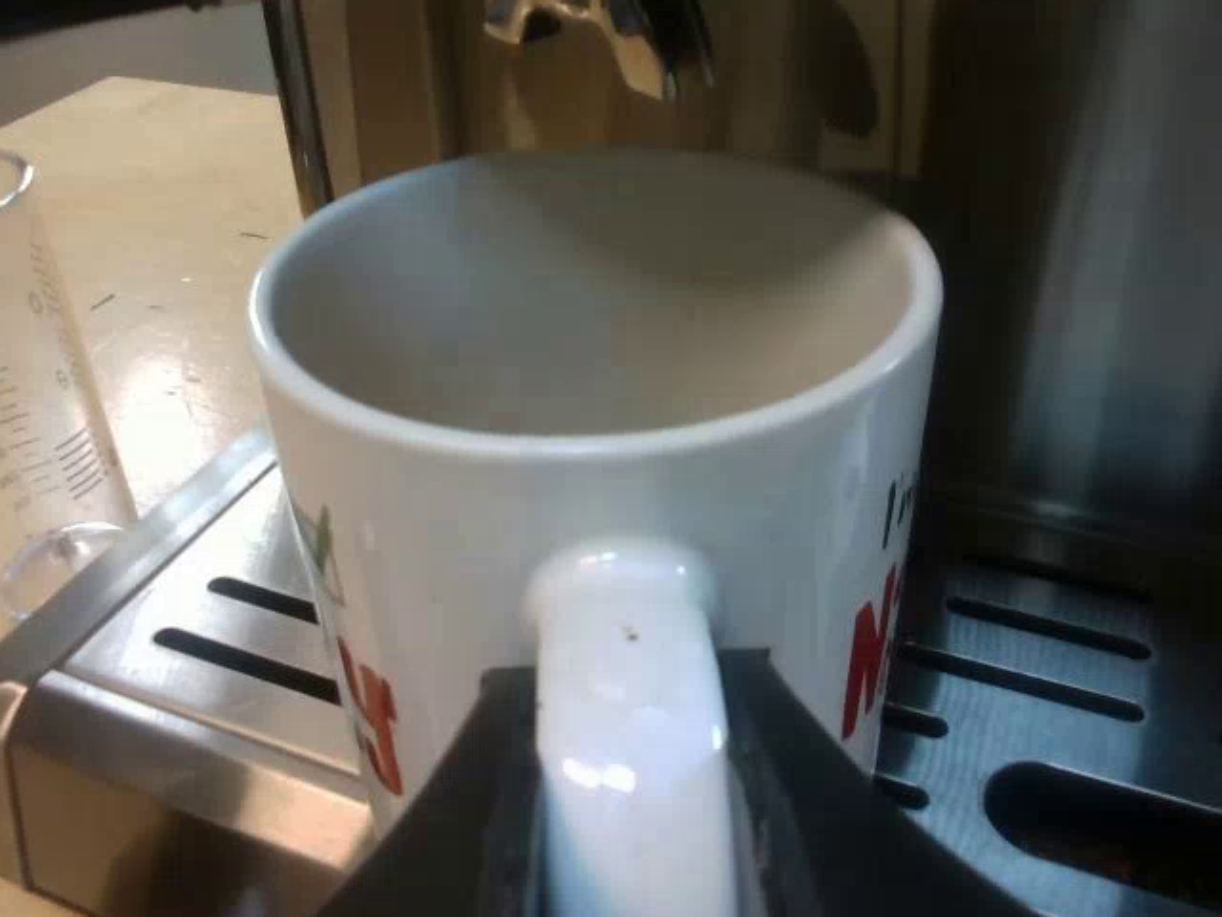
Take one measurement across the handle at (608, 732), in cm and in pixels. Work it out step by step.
True size ≈ 1.5 cm
Opposite edges: (536, 737), (725, 724)
Size in the image = √((725 - 536)² + (737 - 724)²) = 189 px
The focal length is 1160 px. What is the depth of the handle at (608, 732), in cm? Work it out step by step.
Distance from the camera = focal length × true size / size in the image = 1160 × 1.5 / 189 = 9.2 cm
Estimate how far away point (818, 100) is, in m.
0.20
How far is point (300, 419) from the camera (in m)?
0.12
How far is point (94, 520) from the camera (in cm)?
29.9
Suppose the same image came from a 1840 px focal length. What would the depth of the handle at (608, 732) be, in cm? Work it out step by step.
Distance from the camera = focal length × true size / size in the image = 1840 × 1.5 / 189 = 14.6 cm
